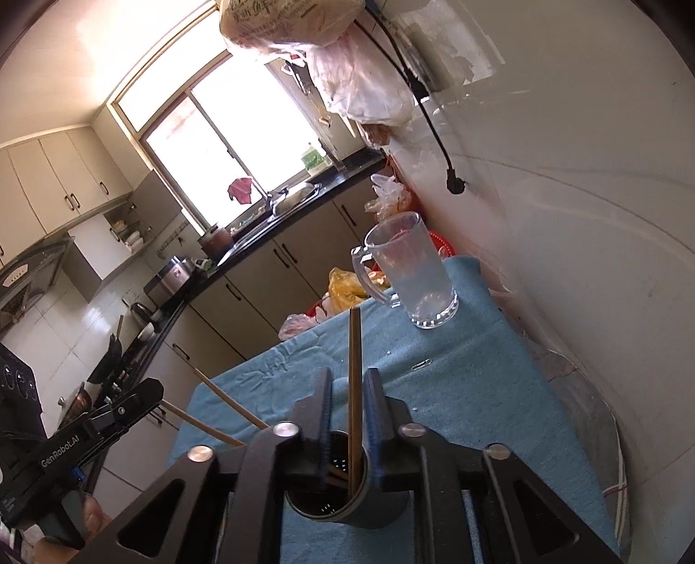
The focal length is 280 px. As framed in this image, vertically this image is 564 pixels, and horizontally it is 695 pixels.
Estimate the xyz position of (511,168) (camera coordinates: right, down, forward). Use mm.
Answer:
(218, -156, 305)

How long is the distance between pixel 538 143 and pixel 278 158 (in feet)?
6.009

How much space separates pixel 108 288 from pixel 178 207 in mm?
811

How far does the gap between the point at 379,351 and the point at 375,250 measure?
0.153 meters

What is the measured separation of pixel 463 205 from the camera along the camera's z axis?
60.0 cm

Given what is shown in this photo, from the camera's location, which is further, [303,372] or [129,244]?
[129,244]

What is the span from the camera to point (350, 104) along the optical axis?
1.542 feet

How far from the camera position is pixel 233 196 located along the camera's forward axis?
5.221 feet

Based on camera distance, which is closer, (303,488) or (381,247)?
(303,488)

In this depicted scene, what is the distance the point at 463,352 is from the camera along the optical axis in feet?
1.044

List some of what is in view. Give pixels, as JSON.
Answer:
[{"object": "chopstick", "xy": [355, 380]}]

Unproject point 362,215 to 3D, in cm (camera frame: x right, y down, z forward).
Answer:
(7.2, -33.3, 136.2)

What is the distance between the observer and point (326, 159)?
1739 millimetres

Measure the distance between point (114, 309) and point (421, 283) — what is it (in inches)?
81.29

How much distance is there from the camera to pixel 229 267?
1.456 metres

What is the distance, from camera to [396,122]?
0.452 metres

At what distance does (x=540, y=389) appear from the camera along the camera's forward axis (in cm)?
22.1

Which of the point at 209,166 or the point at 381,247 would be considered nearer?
the point at 381,247
